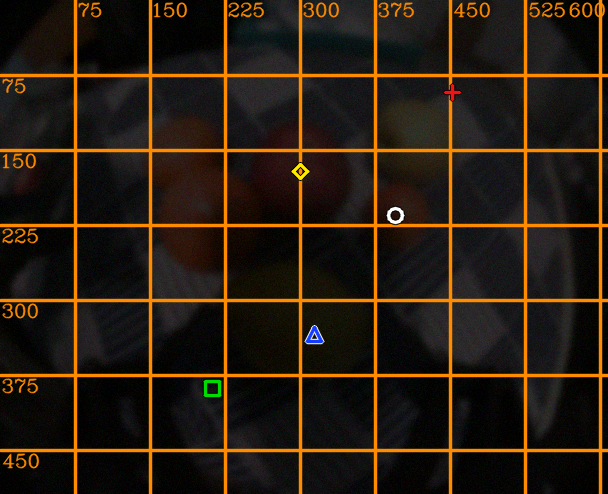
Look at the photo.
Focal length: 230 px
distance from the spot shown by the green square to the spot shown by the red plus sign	37 cm.
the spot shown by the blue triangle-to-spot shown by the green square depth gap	3 cm.
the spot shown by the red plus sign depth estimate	19 cm.
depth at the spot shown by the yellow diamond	13 cm.
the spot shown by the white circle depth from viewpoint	14 cm.
